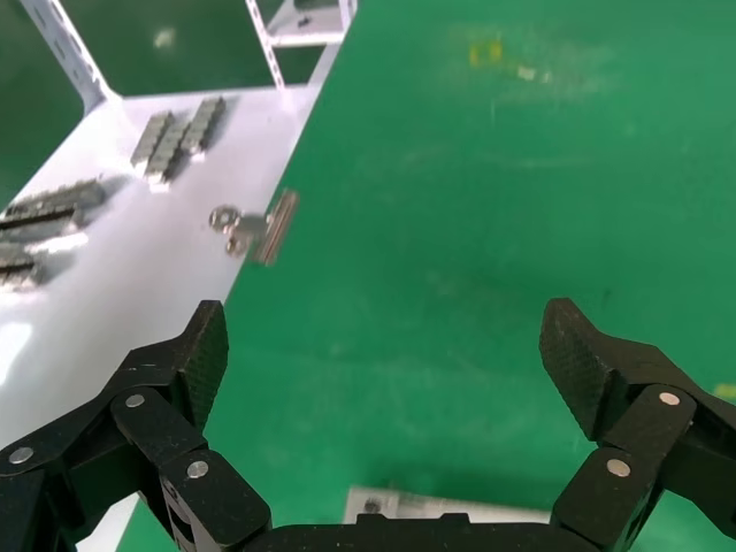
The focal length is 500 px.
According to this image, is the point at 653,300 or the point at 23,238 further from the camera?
the point at 23,238

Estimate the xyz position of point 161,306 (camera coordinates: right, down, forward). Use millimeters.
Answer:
(-207, 31, 492)

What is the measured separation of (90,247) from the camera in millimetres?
563

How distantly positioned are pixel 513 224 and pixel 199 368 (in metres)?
0.277

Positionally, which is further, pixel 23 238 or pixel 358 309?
pixel 23 238

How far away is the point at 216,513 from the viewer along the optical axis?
7.6 cm

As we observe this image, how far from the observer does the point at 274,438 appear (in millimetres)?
269

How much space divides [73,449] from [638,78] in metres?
0.492

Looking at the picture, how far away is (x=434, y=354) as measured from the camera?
292 mm

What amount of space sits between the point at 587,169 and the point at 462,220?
0.104 meters

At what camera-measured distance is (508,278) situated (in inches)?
12.83

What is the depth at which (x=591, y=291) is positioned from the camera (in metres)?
0.313

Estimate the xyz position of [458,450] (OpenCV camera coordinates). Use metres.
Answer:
(0.046, 0.089, 0.254)

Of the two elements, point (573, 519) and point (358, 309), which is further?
point (358, 309)

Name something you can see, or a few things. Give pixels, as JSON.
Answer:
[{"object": "cloth plate", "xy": [434, 507]}]

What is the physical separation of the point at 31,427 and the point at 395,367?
14.14 inches

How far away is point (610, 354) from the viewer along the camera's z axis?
124 mm

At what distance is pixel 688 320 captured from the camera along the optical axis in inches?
11.54
